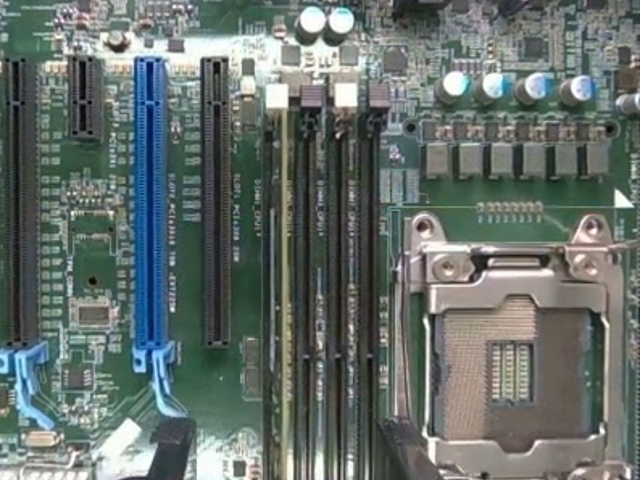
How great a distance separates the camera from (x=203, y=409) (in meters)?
0.20

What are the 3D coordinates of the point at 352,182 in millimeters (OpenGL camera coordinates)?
(10, 18, -206)

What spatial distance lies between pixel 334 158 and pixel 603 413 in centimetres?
12.0

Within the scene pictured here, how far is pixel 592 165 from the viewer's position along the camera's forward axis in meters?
0.21

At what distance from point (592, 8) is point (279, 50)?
0.341ft

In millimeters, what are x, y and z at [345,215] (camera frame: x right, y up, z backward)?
(8, 8, -206)

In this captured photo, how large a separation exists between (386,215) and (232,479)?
9.9 cm

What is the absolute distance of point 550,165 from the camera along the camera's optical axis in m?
0.21

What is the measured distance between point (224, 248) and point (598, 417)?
0.14 m

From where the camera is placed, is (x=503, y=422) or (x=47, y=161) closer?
(x=47, y=161)

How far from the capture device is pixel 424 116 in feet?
0.69

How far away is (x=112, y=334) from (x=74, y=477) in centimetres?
4.6

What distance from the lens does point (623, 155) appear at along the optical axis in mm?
220

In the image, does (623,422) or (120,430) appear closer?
(120,430)

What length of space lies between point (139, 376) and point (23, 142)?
0.08 metres

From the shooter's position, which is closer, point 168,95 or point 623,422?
point 168,95

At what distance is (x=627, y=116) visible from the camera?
0.721 ft

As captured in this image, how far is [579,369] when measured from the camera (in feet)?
0.71

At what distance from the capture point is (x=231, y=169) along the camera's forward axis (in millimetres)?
201

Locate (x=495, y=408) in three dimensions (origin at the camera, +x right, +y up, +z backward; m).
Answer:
(0.056, -0.054, -0.214)

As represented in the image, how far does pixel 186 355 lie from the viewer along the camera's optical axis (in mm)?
201
